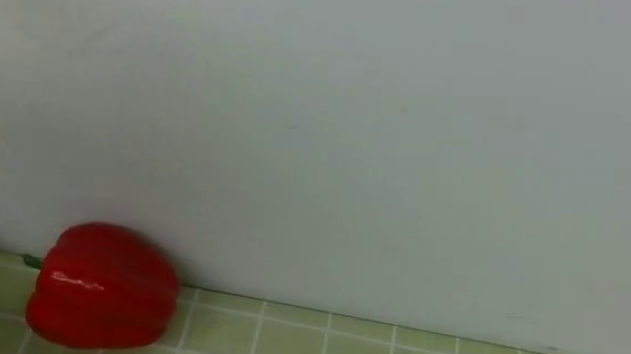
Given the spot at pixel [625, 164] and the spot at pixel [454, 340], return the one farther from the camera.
spot at pixel [454, 340]
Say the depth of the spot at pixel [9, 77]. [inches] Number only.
24.8
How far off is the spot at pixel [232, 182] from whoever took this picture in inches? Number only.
26.1
